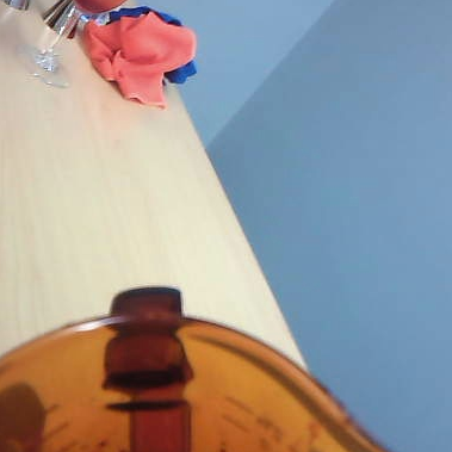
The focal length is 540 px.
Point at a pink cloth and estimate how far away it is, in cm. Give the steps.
Position in the image: (132, 50)
Opposite edges: (84, 29), (172, 70)
Size in the image = √((172 - 84)² + (70 - 29)²) = 97 px
Actual size ≈ 14.5 cm
Distance = focal length × actual size / size in the image = 540 × 14.5 / 97 = 80.7 cm
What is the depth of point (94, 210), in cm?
57.7
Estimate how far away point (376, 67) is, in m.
2.010
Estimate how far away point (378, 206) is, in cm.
186.1
